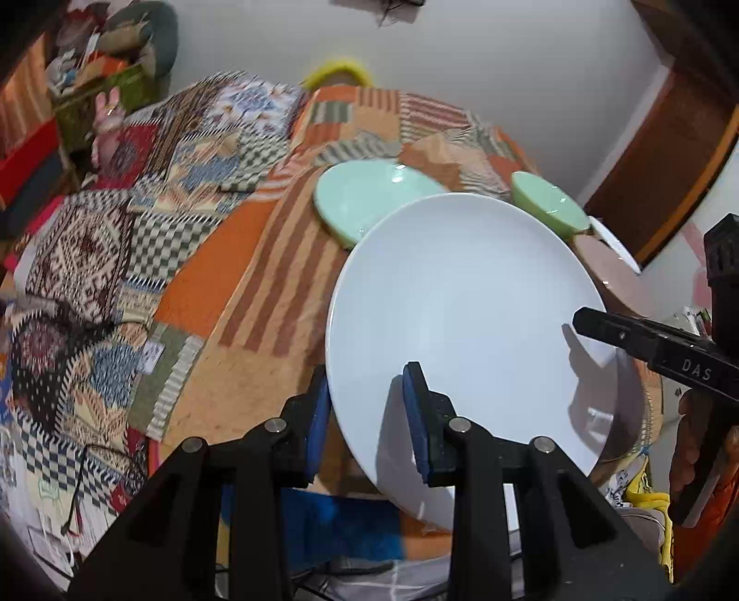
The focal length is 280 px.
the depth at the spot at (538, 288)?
Roughly 163 mm from the viewpoint.
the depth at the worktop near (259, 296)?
Roughly 226 mm from the viewpoint.
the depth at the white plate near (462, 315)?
Roughly 150 mm from the viewpoint.
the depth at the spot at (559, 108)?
Roughly 1217 mm from the viewpoint.
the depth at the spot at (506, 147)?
Roughly 639 mm from the viewpoint.
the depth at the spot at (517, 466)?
Roughly 62 mm from the viewpoint.
